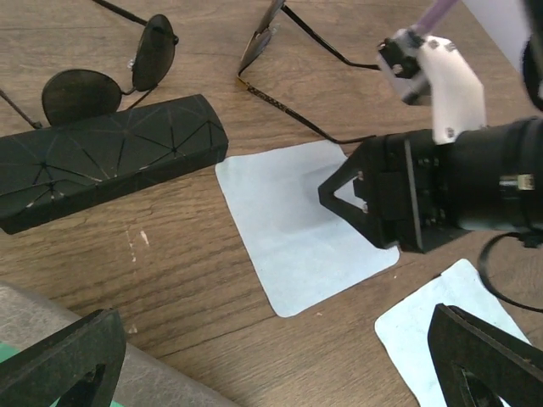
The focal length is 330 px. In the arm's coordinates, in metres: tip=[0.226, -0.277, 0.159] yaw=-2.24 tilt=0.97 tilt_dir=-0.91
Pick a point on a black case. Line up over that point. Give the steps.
Black case: at (61, 170)
Where the gripper would land: (205, 359)
Offset right in the image ≈ -0.106 m
Offset up in the image ≈ 0.106 m
Image right, in the arm's axes = (cos(yaw), sin(yaw)) = (cos(-2.24), sin(-2.24)) = (-0.620, -0.784)
Image up, in the arm's axes = (-sin(yaw), cos(yaw)) = (0.784, -0.620)
Move = offset right × image right + offset up × image up = -0.106 × (-0.620, -0.784) + 0.106 × (0.784, -0.620) = (0.149, 0.017) m
New position = tip + move = (0.226, -0.277) + (0.149, 0.017) = (0.375, -0.260) m
Distance to move = √(0.149² + 0.017²) = 0.150 m
Lined up already (within 0.02 m)? 0.150 ≥ 0.02, so no
